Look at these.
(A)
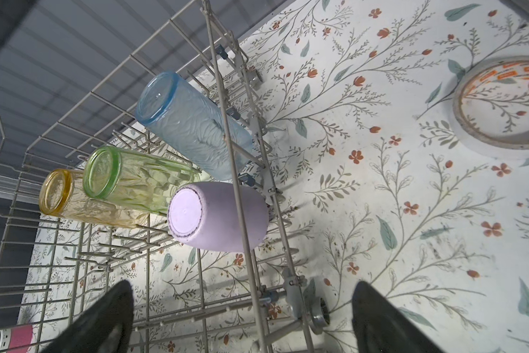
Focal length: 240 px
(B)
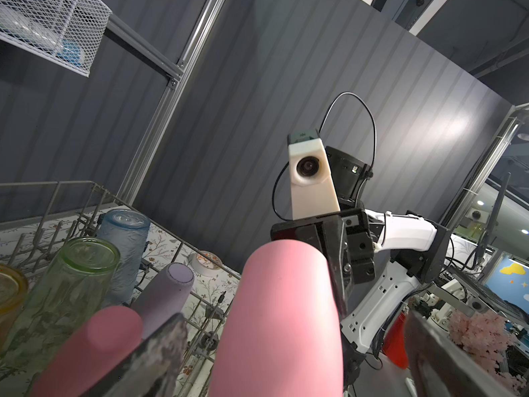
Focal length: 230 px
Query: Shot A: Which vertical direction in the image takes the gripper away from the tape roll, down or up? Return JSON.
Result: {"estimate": "down"}
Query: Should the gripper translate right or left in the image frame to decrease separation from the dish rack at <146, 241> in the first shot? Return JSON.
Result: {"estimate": "left"}
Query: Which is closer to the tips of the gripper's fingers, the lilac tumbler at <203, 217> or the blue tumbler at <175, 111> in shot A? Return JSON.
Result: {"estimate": "lilac tumbler"}
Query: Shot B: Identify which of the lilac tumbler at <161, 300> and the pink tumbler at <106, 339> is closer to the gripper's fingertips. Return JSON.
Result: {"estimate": "pink tumbler"}
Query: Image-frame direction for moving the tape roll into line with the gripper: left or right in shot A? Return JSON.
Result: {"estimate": "left"}
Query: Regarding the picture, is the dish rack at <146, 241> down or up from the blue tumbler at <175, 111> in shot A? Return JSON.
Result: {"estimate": "down"}
